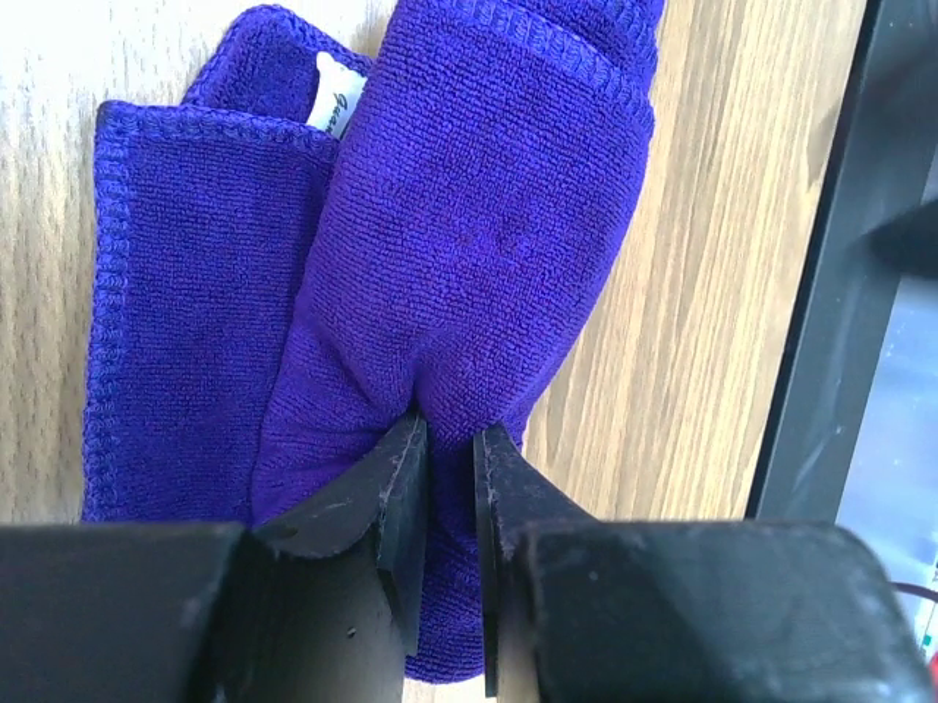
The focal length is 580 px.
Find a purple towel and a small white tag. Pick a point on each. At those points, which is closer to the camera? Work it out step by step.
Purple towel: at (490, 167), depth ≈ 12.0 cm
Small white tag: at (340, 84), depth ≈ 14.5 cm
Depths: 12.0 < 14.5
Closer to the camera: purple towel
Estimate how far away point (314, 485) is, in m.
0.141
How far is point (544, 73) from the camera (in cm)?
11.7
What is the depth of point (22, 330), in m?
0.119
